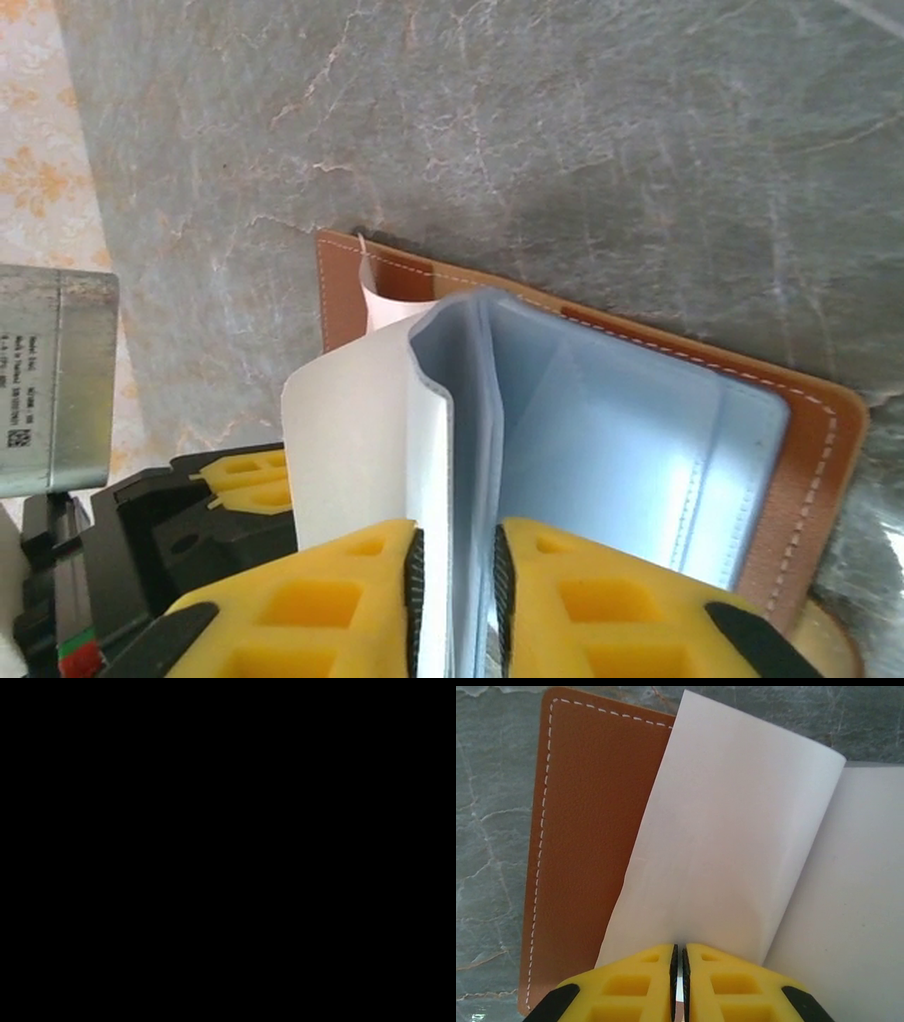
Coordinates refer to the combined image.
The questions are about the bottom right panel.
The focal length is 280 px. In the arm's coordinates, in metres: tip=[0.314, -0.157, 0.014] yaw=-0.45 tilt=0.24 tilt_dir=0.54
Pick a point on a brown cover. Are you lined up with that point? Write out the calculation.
Brown cover: at (589, 847)
Where the gripper would land: (680, 956)
Offset right in the image ~ -0.028 m
Offset up in the image ~ 0.039 m
Image right, in the arm's axes = (cos(yaw), sin(yaw)) = (cos(-0.45), sin(-0.45)) = (0.900, -0.435)
Image up, in the arm's axes = (-sin(yaw), cos(yaw)) = (0.435, 0.900)
Move = offset right * image right + offset up * image up = -0.028 * (0.900, -0.435) + 0.039 * (0.435, 0.900) = (-0.008, 0.047) m
Target = tip + move = (0.314, -0.157) + (-0.008, 0.047) = (0.306, -0.110) m
Distance to move = sqrt((-0.008)**2 + 0.047**2) = 0.048 m
Lined up (within 0.02 m)? 0.048 >= 0.02, so no
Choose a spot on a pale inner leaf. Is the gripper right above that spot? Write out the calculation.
Pale inner leaf: at (729, 841)
Where the gripper would land: (680, 956)
Offset right in the image ~ 0.015 m
Offset up in the image ~ 0.040 m
Image right, in the arm's axes = (cos(yaw), sin(yaw)) = (cos(-0.45), sin(-0.45)) = (0.900, -0.435)
Image up, in the arm's axes = (-sin(yaw), cos(yaw)) = (0.435, 0.900)
Move = offset right * image right + offset up * image up = 0.015 * (0.900, -0.435) + 0.040 * (0.435, 0.900) = (0.031, 0.029) m
Target = tip + move = (0.314, -0.157) + (0.031, 0.029) = (0.345, -0.128) m
Distance to move = sqrt(0.031**2 + 0.029**2) = 0.042 m
Lined up (within 0.02 m)? 0.042 >= 0.02, so no
